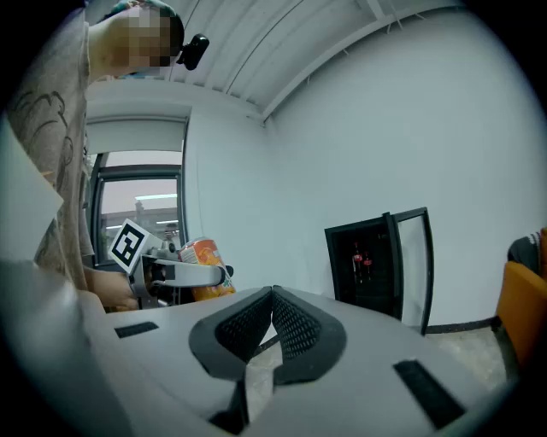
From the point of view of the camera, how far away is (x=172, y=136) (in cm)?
106.3

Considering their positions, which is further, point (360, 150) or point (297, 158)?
point (297, 158)

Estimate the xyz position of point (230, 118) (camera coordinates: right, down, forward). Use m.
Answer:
(-0.554, -1.273, 1.350)

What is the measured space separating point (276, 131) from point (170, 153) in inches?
52.81

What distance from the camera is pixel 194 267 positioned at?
0.413ft

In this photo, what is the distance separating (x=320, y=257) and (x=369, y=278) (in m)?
0.49

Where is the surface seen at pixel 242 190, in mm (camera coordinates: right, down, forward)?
(-303, -264, 1198)

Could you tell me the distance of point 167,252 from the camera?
0.18 meters

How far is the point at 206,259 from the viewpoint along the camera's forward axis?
0.16 meters

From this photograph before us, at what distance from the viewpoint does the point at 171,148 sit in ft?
3.44

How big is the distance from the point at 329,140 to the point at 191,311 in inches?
57.48

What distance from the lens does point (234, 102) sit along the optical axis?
1.33 m

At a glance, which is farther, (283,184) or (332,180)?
(283,184)

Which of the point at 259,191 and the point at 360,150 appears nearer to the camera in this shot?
the point at 360,150

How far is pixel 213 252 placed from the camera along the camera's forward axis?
172 mm

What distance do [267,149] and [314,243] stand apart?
131.0cm

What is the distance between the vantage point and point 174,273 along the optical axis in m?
0.12

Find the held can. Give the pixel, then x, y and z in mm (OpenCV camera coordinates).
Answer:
[204, 252], at (-97, 47, 164)
